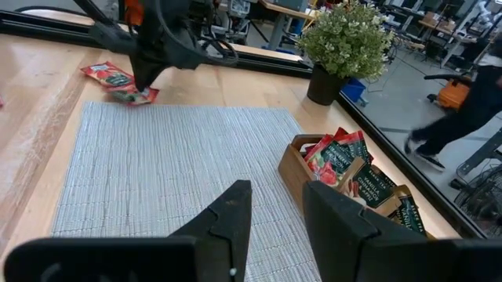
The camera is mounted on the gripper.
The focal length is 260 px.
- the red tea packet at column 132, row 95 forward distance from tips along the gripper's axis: 32.3 cm
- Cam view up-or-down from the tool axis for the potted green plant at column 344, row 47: up
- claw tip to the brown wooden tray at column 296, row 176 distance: 23.0 cm
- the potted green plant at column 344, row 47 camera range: 47.2 cm
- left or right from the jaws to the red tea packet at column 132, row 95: left
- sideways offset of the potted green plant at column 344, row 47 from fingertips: 15.9 cm to the right
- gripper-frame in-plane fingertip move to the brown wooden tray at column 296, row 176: 4.6 cm to the right, then 10.5 cm down
